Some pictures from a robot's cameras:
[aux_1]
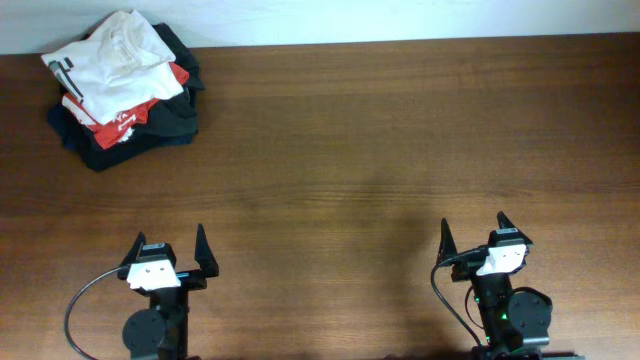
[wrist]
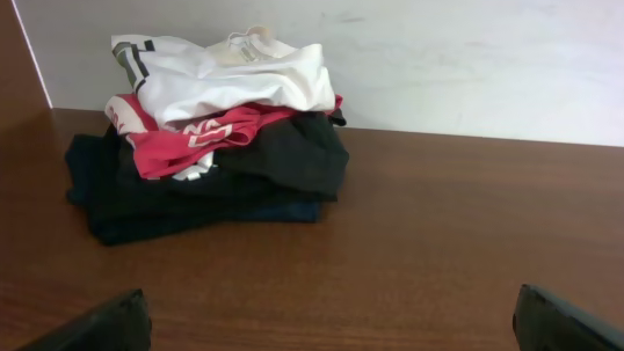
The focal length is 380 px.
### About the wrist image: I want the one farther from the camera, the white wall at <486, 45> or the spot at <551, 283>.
white wall at <486, 45>

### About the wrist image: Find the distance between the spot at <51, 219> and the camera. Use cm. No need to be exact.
41

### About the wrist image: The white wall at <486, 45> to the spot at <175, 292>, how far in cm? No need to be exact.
52

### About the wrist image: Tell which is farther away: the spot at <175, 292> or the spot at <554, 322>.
spot at <175, 292>

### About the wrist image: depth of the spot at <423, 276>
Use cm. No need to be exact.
34

